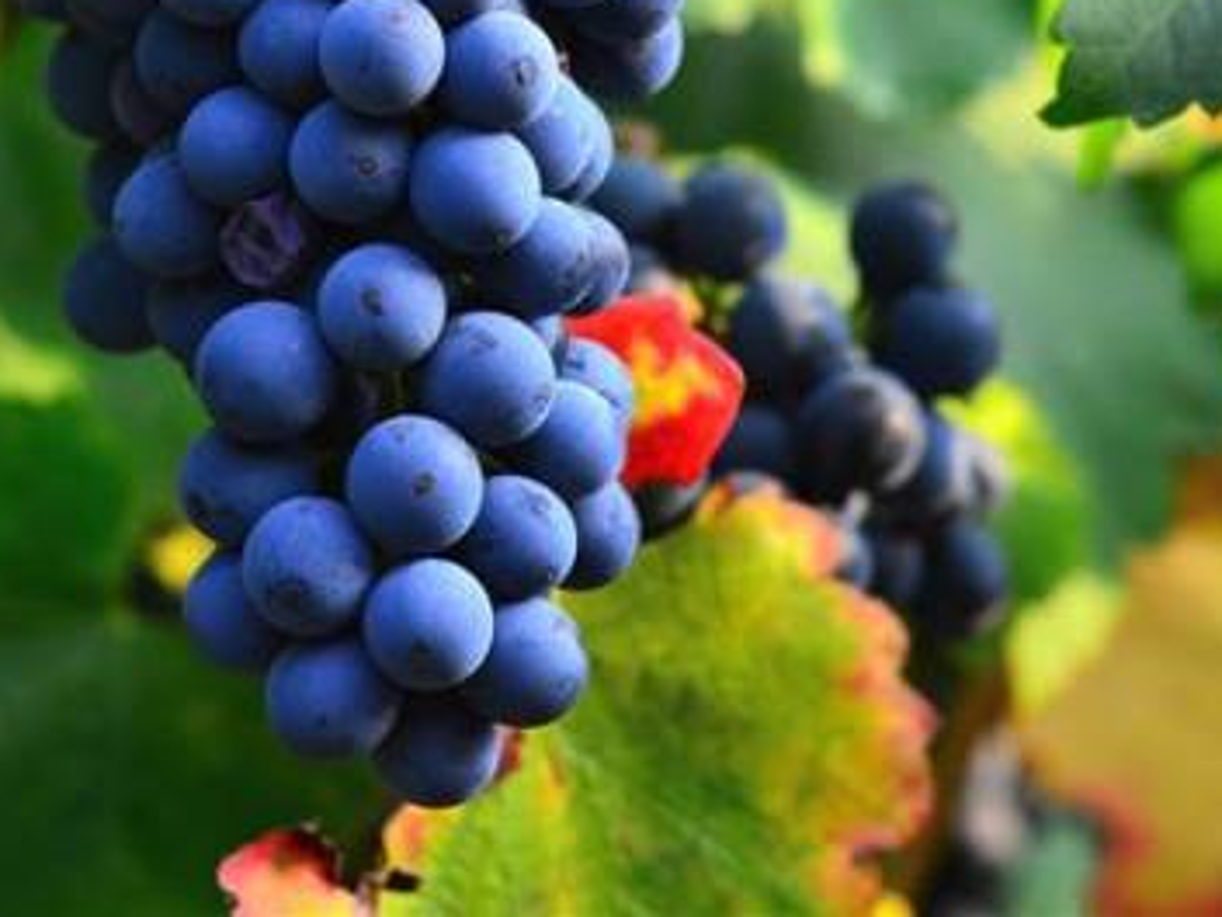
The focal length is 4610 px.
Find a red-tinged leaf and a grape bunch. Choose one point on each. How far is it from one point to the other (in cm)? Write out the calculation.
Red-tinged leaf: pixel (668, 383), depth ≈ 54.1 cm
Grape bunch: pixel (335, 71), depth ≈ 49.7 cm
Gap in the image plane ≈ 5.4 cm
Depth gap = 54.1 − 49.7 = 4.4 cm
Distance = √(gap in the image plane² + depth gap²) = √(5.4² + 4.4²) = 7.0 cm
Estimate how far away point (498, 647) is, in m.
0.497
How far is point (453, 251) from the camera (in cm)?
50.2
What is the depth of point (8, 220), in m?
0.766
